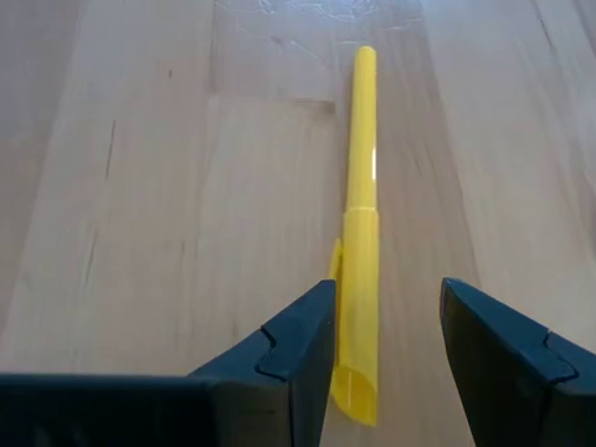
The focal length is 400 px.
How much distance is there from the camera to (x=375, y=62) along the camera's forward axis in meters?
0.165

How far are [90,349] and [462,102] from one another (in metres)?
0.162

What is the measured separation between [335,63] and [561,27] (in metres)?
0.131

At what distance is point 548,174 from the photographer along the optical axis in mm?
158

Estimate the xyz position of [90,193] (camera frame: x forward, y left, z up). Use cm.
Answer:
(13.2, 6.4, 0.9)

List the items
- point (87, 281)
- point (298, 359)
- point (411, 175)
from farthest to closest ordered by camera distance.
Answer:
point (411, 175)
point (87, 281)
point (298, 359)

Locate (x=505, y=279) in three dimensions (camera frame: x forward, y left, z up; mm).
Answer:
(137, -75, -20)

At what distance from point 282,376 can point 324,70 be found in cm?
13.3

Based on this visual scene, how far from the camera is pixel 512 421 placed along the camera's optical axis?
0.062m

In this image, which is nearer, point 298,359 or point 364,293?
point 298,359

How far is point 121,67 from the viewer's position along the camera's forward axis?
0.493 feet

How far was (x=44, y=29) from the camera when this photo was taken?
0.151 meters

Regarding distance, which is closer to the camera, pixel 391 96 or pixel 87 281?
pixel 87 281

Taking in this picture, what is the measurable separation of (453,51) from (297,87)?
7.8 centimetres

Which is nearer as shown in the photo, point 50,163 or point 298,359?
point 298,359

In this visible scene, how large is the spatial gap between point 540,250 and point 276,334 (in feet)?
0.392

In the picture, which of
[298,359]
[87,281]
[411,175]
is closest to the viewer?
[298,359]

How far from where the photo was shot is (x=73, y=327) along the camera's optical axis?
0.385 ft

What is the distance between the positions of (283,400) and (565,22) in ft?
0.785

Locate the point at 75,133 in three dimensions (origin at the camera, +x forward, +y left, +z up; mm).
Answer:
(138, 72, 29)

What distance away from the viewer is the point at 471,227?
0.143 meters

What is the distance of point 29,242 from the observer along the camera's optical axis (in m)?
0.125

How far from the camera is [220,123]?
14.7 cm
